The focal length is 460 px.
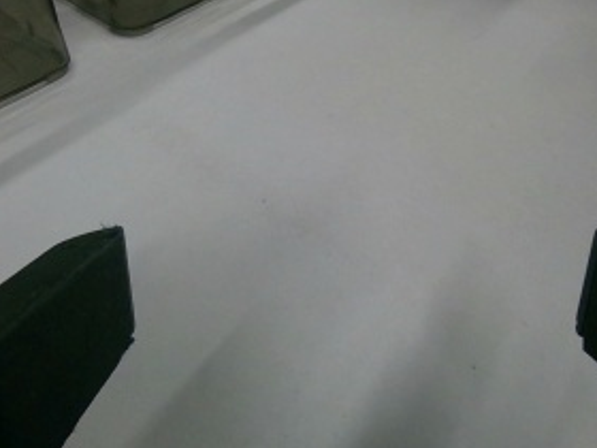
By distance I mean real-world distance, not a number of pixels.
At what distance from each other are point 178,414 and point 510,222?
125 mm

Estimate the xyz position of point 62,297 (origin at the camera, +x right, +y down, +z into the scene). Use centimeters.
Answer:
(-3.3, 1.0, 6.6)

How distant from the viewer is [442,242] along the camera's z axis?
0.154m

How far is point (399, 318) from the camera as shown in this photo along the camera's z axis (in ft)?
0.447

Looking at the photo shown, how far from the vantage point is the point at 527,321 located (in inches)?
5.51

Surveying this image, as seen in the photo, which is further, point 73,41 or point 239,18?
point 239,18

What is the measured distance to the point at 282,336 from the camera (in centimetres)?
12.9

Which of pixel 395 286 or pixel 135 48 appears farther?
pixel 135 48

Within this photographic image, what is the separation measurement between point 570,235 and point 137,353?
5.82 inches

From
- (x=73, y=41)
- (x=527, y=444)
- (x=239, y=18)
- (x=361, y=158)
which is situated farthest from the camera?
(x=239, y=18)

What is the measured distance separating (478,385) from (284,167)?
9.4cm

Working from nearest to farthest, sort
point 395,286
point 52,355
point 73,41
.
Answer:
1. point 52,355
2. point 395,286
3. point 73,41

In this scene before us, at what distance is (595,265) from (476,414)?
2.50 inches

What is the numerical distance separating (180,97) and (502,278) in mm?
136

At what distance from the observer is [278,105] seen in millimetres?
186

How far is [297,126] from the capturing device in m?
0.180

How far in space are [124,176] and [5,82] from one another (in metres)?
0.057

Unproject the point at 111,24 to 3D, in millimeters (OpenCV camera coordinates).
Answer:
(-80, -86, 199)

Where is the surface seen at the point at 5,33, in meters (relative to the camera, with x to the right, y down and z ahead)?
(-0.097, -0.063, 0.154)

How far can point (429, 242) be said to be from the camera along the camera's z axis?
6.05 inches

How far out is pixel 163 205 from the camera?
151 mm

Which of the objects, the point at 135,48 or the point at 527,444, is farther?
the point at 135,48

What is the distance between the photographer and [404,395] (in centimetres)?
12.3
